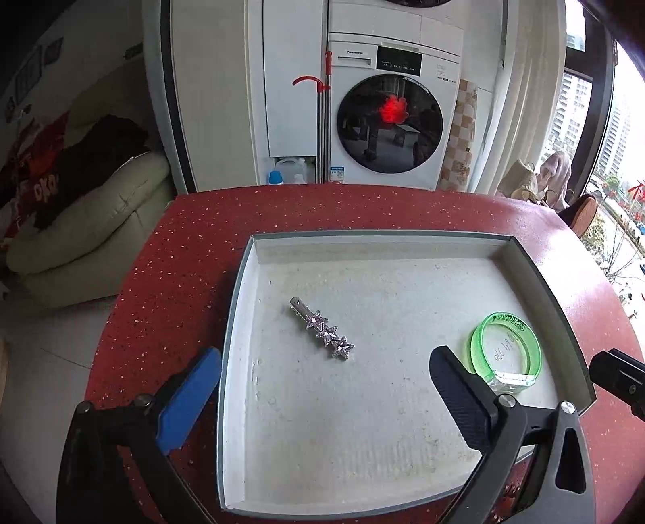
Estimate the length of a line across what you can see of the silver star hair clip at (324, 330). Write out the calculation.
Real size ≈ 6.2 cm
Edges: (294, 296), (348, 356)
Size in the image = √((348 − 294)² + (356 − 296)²) = 81 px
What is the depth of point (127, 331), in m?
0.182
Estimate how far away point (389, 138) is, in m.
0.981
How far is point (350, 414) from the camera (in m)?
0.145
